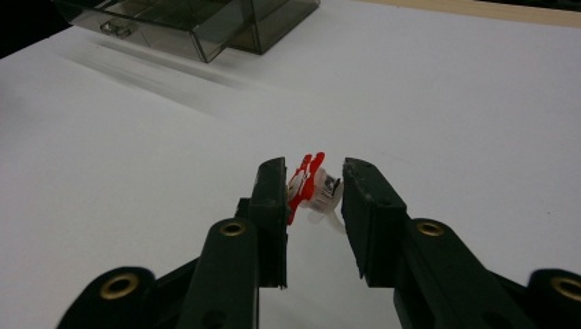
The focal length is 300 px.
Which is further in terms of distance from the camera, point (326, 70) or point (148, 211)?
point (326, 70)

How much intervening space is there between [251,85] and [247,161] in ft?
0.316

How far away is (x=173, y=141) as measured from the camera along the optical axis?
0.807ft

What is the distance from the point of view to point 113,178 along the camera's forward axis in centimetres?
22.6

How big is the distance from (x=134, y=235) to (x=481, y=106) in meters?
0.274

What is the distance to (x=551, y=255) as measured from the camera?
15.9 cm

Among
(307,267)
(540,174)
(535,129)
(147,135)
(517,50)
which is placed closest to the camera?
(307,267)

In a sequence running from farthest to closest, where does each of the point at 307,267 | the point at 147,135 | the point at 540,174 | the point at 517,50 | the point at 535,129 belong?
the point at 517,50 > the point at 147,135 > the point at 535,129 > the point at 540,174 > the point at 307,267

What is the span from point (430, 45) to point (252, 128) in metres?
0.203

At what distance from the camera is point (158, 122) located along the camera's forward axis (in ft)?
0.865

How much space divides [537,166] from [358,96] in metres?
0.137

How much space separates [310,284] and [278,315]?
2.3 cm

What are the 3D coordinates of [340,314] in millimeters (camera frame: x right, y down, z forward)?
(26, 76, 150)

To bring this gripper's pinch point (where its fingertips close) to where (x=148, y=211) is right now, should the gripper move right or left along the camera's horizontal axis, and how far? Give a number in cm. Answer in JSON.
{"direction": "left", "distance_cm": 10.5}

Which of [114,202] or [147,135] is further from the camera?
[147,135]

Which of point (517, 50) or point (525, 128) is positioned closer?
point (525, 128)

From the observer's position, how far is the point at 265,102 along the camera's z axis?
26.8 cm

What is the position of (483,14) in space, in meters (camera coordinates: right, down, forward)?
(0.220, -0.170, 0.336)

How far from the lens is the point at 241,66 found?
12.17 inches

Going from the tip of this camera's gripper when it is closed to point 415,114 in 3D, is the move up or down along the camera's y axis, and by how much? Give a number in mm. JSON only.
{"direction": "up", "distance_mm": 46}

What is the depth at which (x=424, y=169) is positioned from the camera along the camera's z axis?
0.666ft

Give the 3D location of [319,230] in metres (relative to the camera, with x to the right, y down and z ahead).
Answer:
(0.018, 0.041, 0.181)

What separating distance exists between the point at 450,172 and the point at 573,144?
0.090m

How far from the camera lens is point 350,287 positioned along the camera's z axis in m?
0.159

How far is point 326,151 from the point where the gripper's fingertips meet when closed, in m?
0.113

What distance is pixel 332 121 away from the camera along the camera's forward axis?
0.242 meters

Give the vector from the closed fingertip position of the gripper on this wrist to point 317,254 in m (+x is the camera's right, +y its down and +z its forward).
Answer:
(0.007, 0.046, 0.060)
